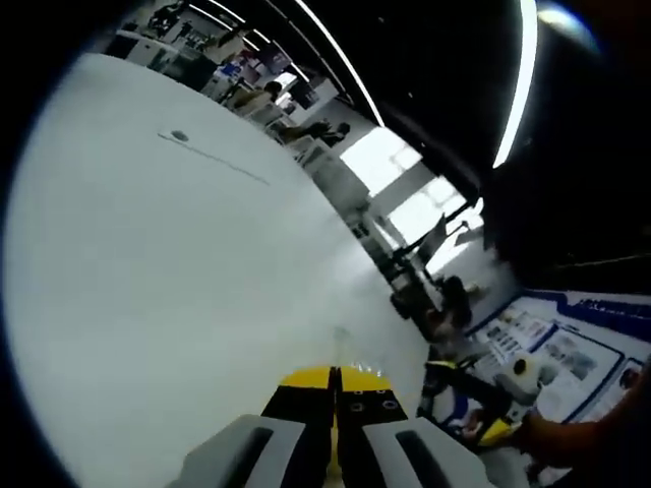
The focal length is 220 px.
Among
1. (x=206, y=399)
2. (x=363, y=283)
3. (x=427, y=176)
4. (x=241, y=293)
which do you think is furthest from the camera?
(x=427, y=176)

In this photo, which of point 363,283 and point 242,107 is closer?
point 363,283

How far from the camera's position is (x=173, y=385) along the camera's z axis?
9.2 centimetres

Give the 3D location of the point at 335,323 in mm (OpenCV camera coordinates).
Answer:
(-2, 90, 310)

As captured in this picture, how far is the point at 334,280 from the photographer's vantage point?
0.41 metres

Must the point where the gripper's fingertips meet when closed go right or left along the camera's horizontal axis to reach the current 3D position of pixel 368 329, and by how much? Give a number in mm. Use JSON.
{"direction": "right", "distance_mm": 63}

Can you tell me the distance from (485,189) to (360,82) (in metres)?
4.12

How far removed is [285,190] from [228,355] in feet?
1.50

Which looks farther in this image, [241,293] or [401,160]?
[401,160]

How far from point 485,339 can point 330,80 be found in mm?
6533

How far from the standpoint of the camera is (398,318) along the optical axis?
587mm

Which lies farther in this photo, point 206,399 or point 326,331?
point 326,331

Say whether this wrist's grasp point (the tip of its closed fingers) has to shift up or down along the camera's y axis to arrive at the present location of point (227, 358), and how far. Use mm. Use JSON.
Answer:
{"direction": "down", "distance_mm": 25}

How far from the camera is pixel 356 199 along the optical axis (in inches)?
38.52

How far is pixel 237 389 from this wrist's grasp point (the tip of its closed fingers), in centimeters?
8.6

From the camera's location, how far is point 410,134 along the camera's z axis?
3.94 meters

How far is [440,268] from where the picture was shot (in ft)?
12.38

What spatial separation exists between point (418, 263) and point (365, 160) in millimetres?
4346

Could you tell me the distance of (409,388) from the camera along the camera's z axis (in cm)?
35.3

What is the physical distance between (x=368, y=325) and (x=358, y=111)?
5961 mm

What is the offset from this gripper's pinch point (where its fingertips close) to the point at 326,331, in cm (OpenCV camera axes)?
(-1.1, 4.2, 15.4)

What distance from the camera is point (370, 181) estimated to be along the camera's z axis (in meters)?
4.50

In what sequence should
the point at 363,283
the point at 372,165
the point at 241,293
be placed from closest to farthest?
the point at 241,293 → the point at 363,283 → the point at 372,165

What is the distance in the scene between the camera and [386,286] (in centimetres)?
72.3

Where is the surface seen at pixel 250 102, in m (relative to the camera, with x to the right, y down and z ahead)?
(-0.981, -1.839, 1.811)

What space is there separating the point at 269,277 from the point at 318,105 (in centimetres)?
624.5

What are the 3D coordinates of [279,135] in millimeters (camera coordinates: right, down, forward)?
(-766, -1701, 2454)
